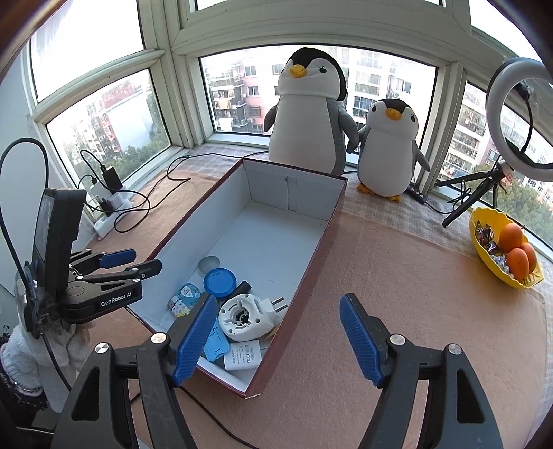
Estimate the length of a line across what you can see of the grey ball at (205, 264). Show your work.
Actual span ≈ 3.7 cm
Opposite edges: (198, 269), (218, 258)
Apparent span = √((218 − 198)² + (269 − 258)²) = 23 px
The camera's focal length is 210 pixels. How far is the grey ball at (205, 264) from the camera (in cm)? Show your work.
Distance from the camera = focal length × actual span ÷ apparent span = 210 × 3.7 ÷ 23 = 33.8 cm
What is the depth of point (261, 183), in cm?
38.7
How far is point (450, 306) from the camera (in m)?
0.255
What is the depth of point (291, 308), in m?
0.193
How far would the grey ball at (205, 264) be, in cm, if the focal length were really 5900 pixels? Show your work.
Distance from the camera = focal length × actual span ÷ apparent span = 5900 × 3.7 ÷ 23 = 949.1 cm
